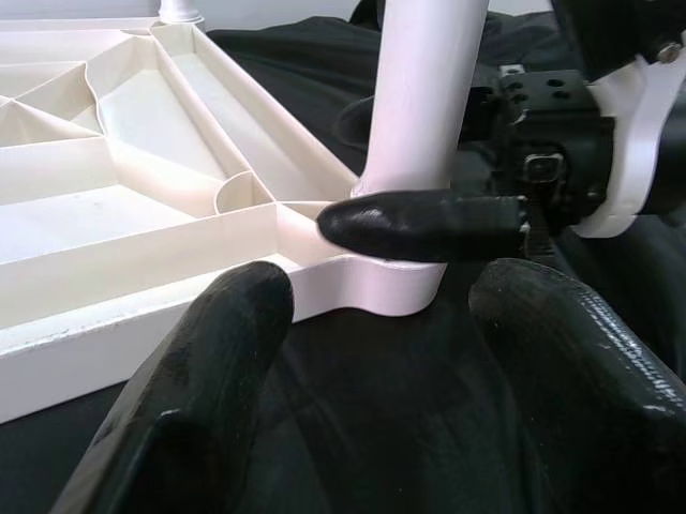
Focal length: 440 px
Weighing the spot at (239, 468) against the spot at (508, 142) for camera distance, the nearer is the spot at (239, 468).
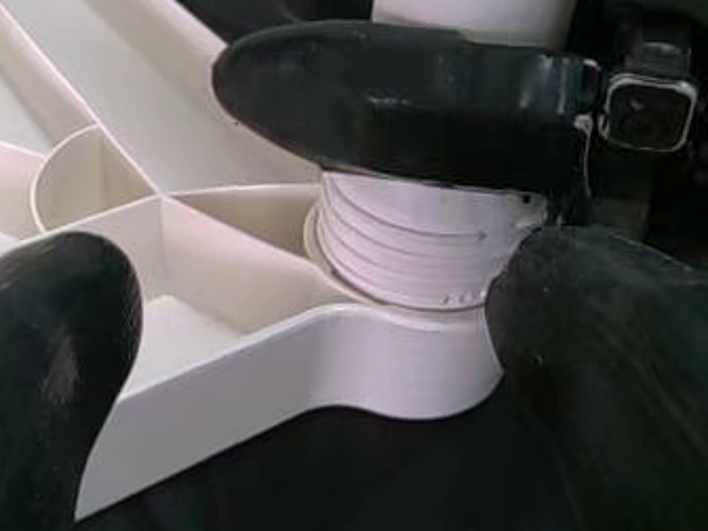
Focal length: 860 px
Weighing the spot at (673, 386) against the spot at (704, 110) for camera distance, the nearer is the spot at (673, 386).
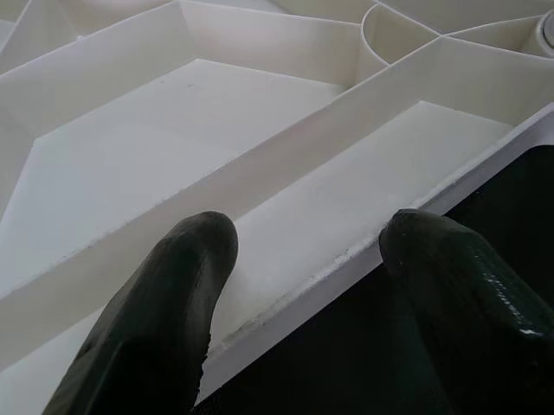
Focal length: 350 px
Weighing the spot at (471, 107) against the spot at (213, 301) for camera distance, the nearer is the spot at (213, 301).
